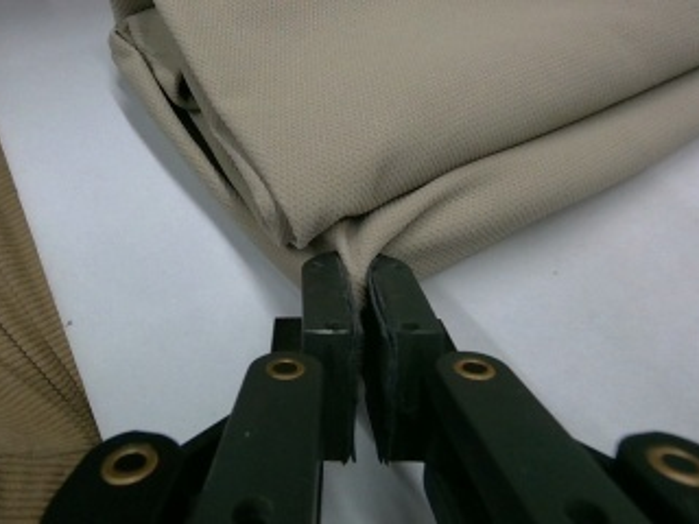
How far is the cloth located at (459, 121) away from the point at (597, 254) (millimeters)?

Around 56 millimeters.

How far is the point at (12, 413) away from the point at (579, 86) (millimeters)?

Around 229 millimeters.

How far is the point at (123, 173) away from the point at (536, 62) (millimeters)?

Around 114 millimeters.

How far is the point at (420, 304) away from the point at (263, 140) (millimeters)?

Around 44 millimeters.

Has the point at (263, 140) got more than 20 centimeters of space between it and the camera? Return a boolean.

False

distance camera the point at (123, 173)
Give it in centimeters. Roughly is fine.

Around 14 centimeters.

